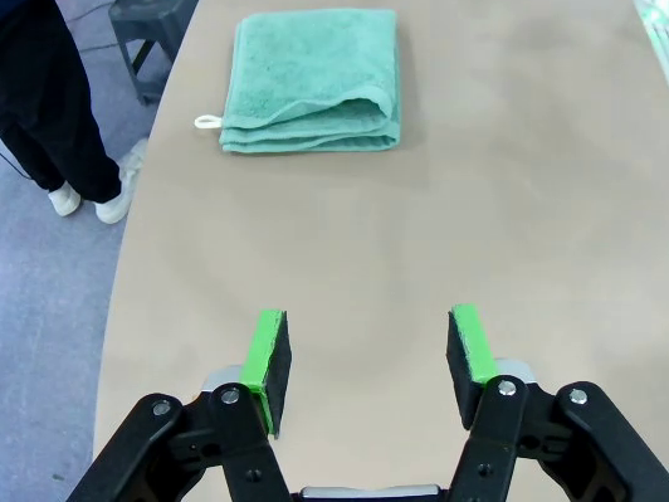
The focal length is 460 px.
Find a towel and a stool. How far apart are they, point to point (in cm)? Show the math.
Towel: pixel (313, 83), depth: about 43.9 cm
Stool: pixel (157, 4), depth: about 116.0 cm
Offset in the image plane: about 74.4 cm
Depth offset = 116.0 - 43.9 = 72.1 cm
Straight-line distance = sqrt(offset in the image plane^2 + depth offset^2) = sqrt(74.4^2 + 72.1^2) = 103.6 cm
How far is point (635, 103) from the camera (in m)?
0.460
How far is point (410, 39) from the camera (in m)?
0.488
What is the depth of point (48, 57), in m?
0.776
